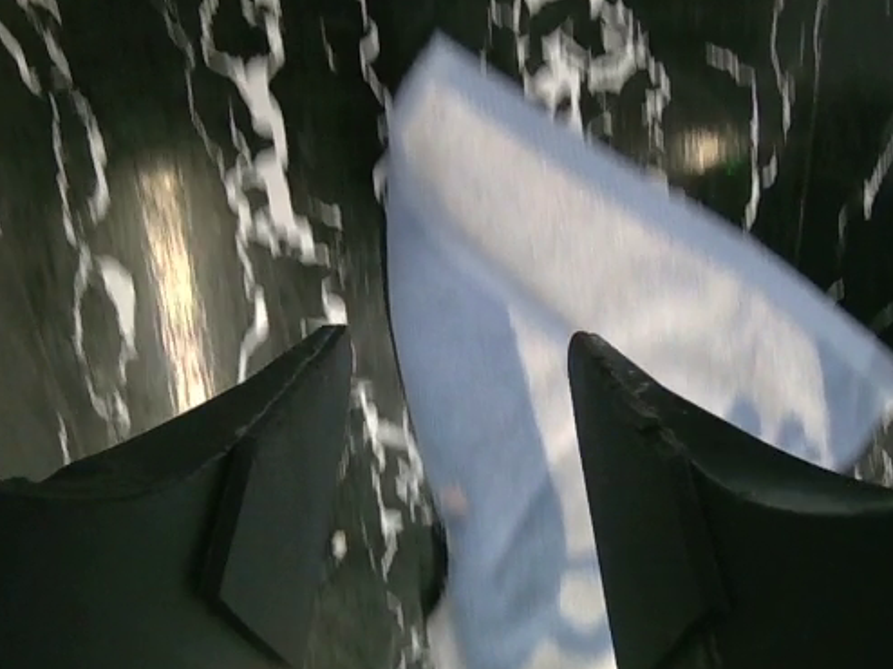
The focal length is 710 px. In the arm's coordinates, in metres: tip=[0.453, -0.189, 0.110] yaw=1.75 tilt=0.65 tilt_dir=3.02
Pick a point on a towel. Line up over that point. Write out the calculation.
Towel: at (528, 237)
Going straight down, the gripper lands at: (402, 249)
Offset right in the picture ≈ 0.044 m
Offset up in the picture ≈ 0.003 m
Picture right, in the arm's axes = (cos(yaw), sin(yaw)) = (cos(1.75), sin(1.75)) = (-0.178, 0.984)
Picture up, in the arm's axes = (-sin(yaw), cos(yaw)) = (-0.984, -0.178)
Move = offset right · picture right + offset up · picture up = 0.044 · (-0.178, 0.984) + 0.003 · (-0.984, -0.178) = (-0.011, 0.043) m
Target = tip + move = (0.453, -0.189) + (-0.011, 0.043) = (0.442, -0.146) m
Distance to move = √((-0.011)² + 0.043²) = 0.044 m
Lined up before moving (within 0.02 m)? 0.044 ≥ 0.02, so no
